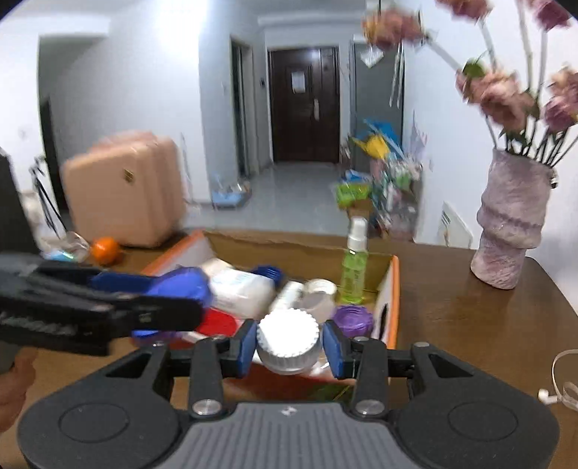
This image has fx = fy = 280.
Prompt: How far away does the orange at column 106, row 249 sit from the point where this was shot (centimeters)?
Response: 50.7

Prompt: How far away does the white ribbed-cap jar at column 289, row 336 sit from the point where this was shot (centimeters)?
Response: 13.9

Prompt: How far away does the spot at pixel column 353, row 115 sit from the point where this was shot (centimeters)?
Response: 270.0

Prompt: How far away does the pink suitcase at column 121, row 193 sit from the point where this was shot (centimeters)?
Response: 51.2

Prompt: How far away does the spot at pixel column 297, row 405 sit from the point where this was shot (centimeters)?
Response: 5.8

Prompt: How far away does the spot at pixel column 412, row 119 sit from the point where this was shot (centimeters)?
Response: 210.0

